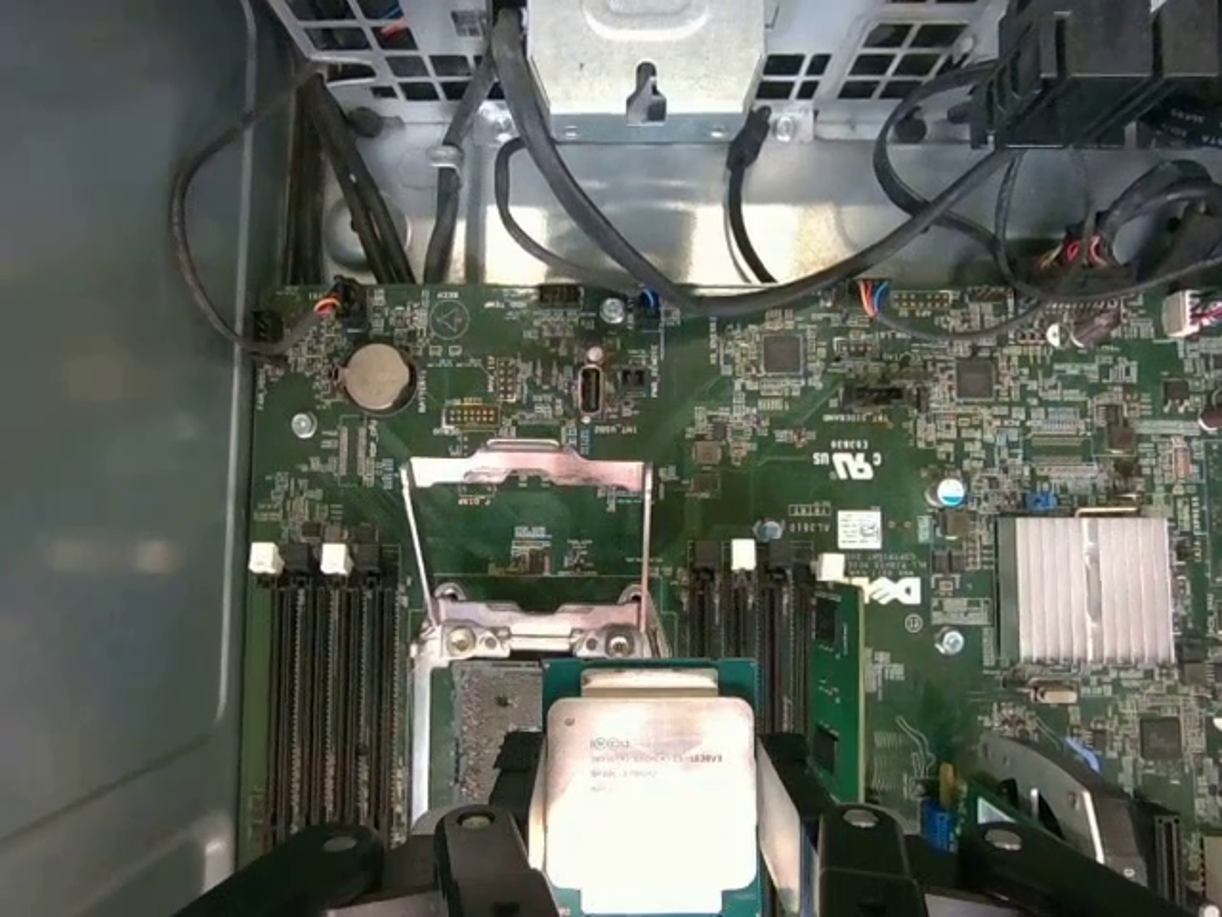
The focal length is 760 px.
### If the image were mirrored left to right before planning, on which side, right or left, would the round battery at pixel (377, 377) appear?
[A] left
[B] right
[B] right

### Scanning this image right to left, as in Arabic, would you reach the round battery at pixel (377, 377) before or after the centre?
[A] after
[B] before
[A] after

